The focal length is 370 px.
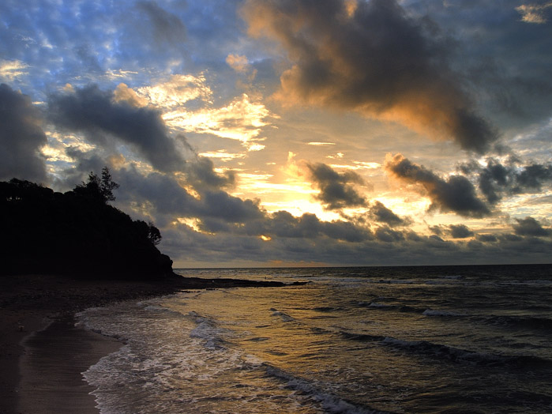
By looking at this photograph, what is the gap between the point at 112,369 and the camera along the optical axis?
1086 centimetres

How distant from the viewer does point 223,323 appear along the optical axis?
833 inches

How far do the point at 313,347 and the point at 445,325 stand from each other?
30.2ft

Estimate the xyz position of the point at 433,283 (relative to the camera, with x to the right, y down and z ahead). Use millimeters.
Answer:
(27249, 13283, 64253)

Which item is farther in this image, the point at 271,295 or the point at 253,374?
the point at 271,295

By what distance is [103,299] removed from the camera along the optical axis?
3145 cm

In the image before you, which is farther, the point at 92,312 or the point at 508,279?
the point at 508,279

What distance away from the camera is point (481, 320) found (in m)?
21.0

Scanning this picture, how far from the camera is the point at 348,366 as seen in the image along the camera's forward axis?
471 inches

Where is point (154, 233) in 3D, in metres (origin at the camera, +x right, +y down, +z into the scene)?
(-24.39, 5.40, 75.63)

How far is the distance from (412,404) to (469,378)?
125 inches

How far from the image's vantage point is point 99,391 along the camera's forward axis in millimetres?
8792

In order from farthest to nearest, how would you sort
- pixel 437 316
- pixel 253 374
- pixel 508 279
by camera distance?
pixel 508 279 → pixel 437 316 → pixel 253 374

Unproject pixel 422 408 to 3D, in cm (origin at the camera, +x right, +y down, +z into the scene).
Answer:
(329, 451, 831)

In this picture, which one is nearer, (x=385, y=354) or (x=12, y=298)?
(x=385, y=354)

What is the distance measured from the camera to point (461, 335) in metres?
17.0

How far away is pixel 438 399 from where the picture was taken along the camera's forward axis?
889 centimetres

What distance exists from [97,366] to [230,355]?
14.2ft

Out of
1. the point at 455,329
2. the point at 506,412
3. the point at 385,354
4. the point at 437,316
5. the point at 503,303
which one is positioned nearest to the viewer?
the point at 506,412

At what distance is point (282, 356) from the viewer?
13210mm

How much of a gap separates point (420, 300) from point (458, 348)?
2106 centimetres

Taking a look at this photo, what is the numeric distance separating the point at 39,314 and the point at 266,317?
12.8 meters

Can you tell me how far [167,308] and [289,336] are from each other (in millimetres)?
13388
